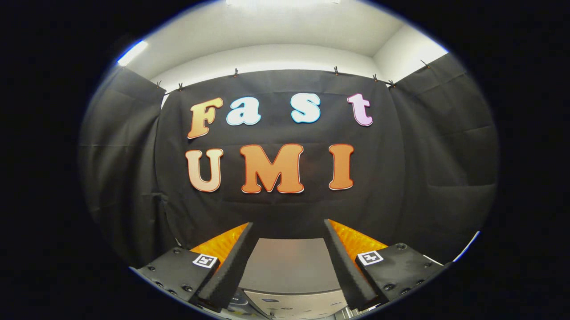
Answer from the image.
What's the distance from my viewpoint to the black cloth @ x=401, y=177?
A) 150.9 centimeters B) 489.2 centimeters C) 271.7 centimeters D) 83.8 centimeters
D
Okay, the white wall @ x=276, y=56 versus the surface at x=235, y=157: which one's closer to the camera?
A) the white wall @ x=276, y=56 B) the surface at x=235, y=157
B
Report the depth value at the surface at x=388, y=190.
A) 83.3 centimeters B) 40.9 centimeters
A
